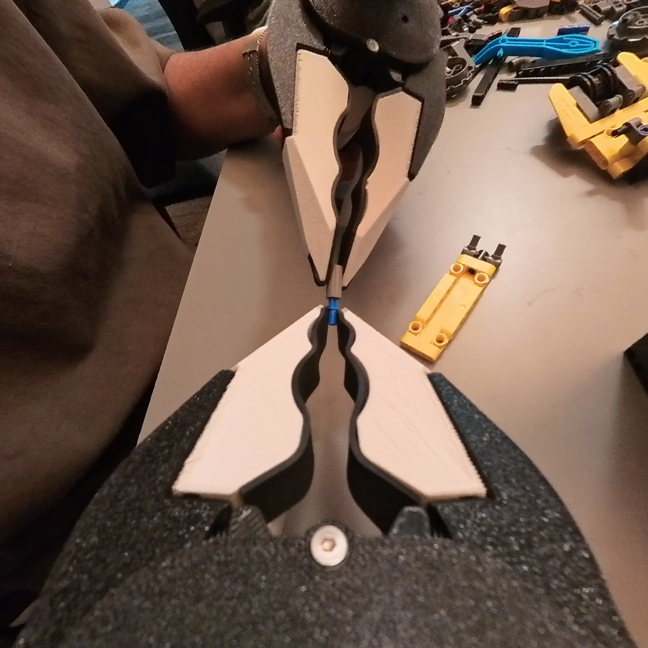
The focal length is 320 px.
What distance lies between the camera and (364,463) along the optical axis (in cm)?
6.9

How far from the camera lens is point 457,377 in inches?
6.98

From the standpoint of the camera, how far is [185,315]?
25.0 centimetres

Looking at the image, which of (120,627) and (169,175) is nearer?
(120,627)

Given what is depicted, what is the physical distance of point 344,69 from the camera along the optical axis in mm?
170

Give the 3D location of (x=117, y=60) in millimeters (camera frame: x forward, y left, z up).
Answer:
(271, 161, 205)

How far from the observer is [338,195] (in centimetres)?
27.7

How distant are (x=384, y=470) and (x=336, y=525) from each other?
0.377ft

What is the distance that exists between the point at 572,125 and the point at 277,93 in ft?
0.660

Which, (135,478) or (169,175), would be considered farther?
(169,175)

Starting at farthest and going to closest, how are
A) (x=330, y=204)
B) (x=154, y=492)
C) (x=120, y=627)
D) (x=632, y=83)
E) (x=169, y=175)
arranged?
(x=169, y=175)
(x=632, y=83)
(x=330, y=204)
(x=154, y=492)
(x=120, y=627)

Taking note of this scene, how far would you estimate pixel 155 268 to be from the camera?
0.957 feet

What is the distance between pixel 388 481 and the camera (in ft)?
0.215

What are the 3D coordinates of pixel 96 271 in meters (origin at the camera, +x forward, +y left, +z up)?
(0.244, 0.165, 0.037)

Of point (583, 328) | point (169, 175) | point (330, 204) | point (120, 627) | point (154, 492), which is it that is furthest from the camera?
point (169, 175)

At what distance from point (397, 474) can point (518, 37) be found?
415mm

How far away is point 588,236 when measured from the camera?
19.7cm

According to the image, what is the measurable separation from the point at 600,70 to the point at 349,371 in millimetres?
278

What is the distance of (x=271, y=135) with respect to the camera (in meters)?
0.336

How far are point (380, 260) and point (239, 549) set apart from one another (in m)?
0.203

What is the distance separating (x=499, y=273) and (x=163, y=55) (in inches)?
14.37

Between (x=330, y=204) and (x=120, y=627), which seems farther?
(x=330, y=204)

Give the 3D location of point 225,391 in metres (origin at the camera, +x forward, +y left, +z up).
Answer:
(0.088, 0.027, -0.019)
